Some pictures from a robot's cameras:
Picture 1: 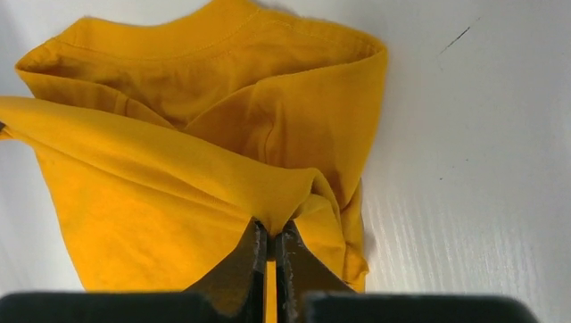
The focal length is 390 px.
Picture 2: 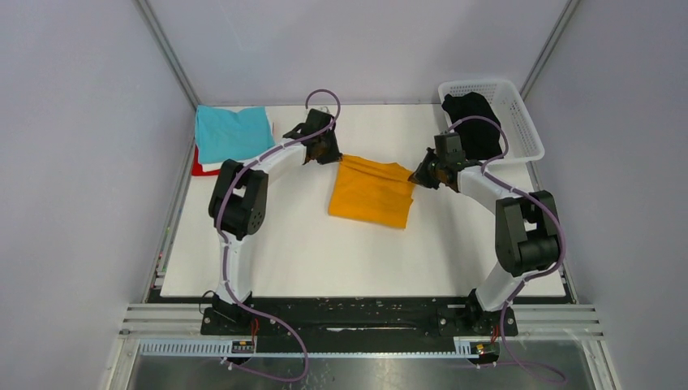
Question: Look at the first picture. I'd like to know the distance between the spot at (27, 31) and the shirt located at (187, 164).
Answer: ~22.6 centimetres.

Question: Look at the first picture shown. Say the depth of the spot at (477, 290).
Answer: ~18.1 centimetres.

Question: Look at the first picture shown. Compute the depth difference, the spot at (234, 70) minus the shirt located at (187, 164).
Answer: ~3.1 centimetres.

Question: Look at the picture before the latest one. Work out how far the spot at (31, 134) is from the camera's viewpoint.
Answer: ~23.6 centimetres.

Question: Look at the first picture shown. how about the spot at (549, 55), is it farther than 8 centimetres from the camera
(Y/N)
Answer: Y.

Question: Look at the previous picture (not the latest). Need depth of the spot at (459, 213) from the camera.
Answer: ~17.6 centimetres.

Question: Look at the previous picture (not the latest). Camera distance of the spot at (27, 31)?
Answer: ~29.9 centimetres.

